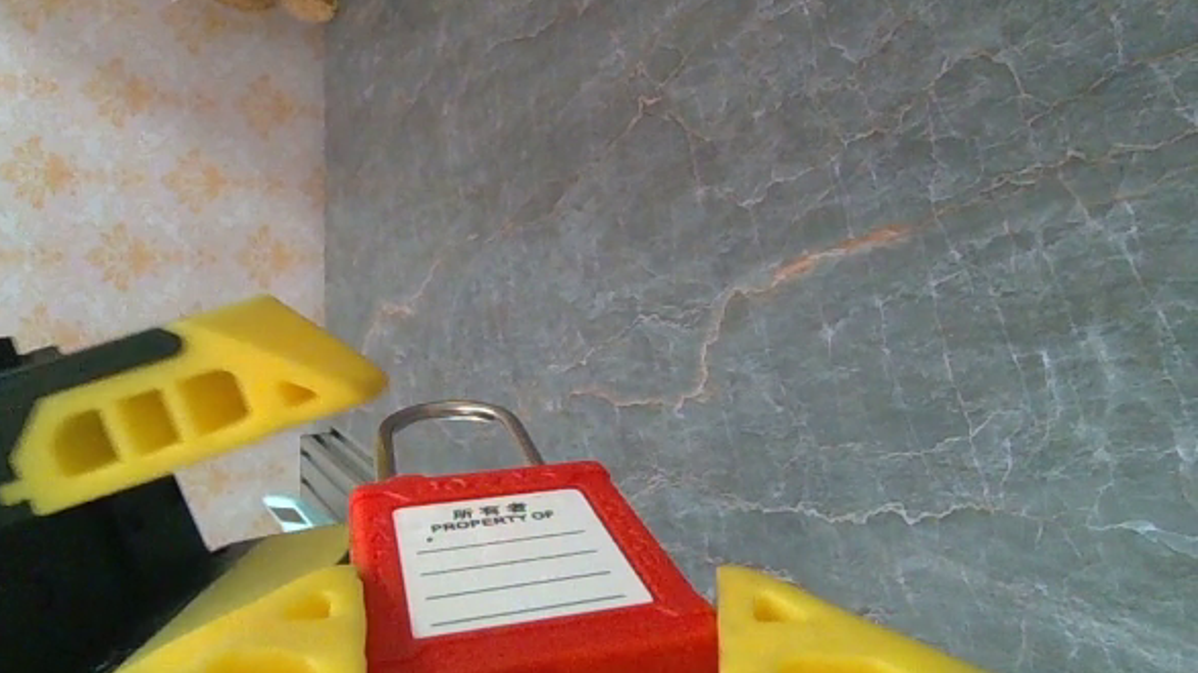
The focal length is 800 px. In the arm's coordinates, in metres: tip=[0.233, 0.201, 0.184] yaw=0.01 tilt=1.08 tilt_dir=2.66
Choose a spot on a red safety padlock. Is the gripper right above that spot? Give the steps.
Red safety padlock: pixel (519, 586)
Spot straight below the gripper: (1184, 459)
Gap right in the picture ≈ 0.002 m
Gap up in the picture ≈ 0.005 m (measured in the arm's xy plane; from this camera angle, the point appears below the landing spot)
Picture right, in the arm's axes = (cos(yaw), sin(yaw)) = (cos(0.01), sin(0.01)) = (1.000, 0.010)
Picture up, in the arm's axes = (-sin(yaw), cos(yaw)) = (-0.010, 1.000)
Move = gap right × picture right + gap up × picture up = 0.002 × (1.000, 0.010) + 0.005 × (-0.010, 1.000) = (0.002, 0.005) m
New position = tip + move = (0.233, 0.201) + (0.002, 0.005) = (0.235, 0.206) m
Distance to move = √(0.002² + 0.005²) = 0.005 m
Lined up (within 0.02 m)? 0.005 < 0.02, so yes
